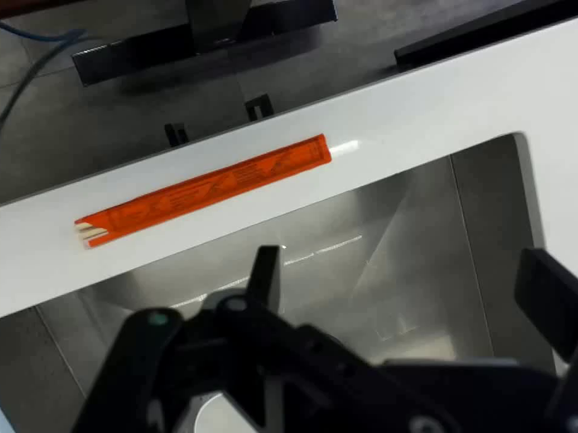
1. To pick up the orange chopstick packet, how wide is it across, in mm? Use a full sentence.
Width-wise, the orange chopstick packet comes in at 26 mm.
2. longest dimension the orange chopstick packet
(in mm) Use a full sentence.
The true length of the orange chopstick packet, not its pixel size, is 222 mm.
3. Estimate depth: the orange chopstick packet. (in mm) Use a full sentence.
The depth of the orange chopstick packet is 377 mm.
